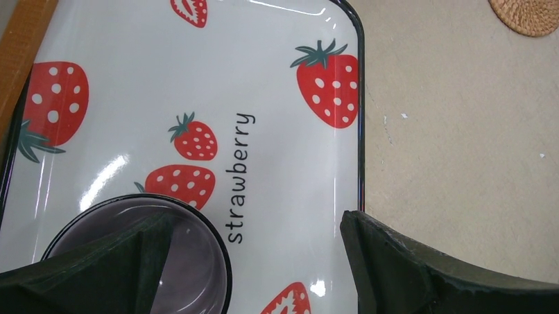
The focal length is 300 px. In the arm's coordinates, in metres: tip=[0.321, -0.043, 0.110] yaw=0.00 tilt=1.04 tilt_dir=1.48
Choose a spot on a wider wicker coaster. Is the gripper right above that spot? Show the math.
Wider wicker coaster: at (531, 16)
Spot straight below the gripper: (244, 223)
Gap right in the picture ≈ 0.321 m
Gap up in the picture ≈ 0.233 m
Picture right, in the arm's axes = (cos(yaw), sin(yaw)) = (cos(0.00), sin(0.00)) = (1.000, 0.000)
Picture up, in the arm's axes = (-sin(yaw), cos(yaw)) = (0.000, 1.000)
Move = gap right × picture right + gap up × picture up = 0.321 × (1.000, 0.000) + 0.233 × (0.000, 1.000) = (0.321, 0.233) m
Goal = tip + move = (0.321, -0.043) + (0.321, 0.233) = (0.642, 0.190) m
Distance to move = √(0.321² + 0.233²) = 0.397 m
Lined up (within 0.02 m)? 0.397 ≥ 0.02, so no
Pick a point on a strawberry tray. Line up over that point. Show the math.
Strawberry tray: at (200, 89)
Spot straight below the gripper: (244, 223)
Gap right in the picture ≈ -0.039 m
Gap up in the picture ≈ 0.110 m
Picture right, in the arm's axes = (cos(yaw), sin(yaw)) = (cos(0.00), sin(0.00)) = (1.000, 0.000)
Picture up, in the arm's axes = (-sin(yaw), cos(yaw)) = (0.000, 1.000)
Move = gap right × picture right + gap up × picture up = -0.039 × (1.000, 0.000) + 0.110 × (0.000, 1.000) = (-0.039, 0.110) m
Goal = tip + move = (0.321, -0.043) + (-0.039, 0.110) = (0.282, 0.067) m
Distance to move = √((-0.039)² + 0.110²) = 0.117 m
Lined up to begin with (within 0.02 m)? 0.117 ≥ 0.02, so no
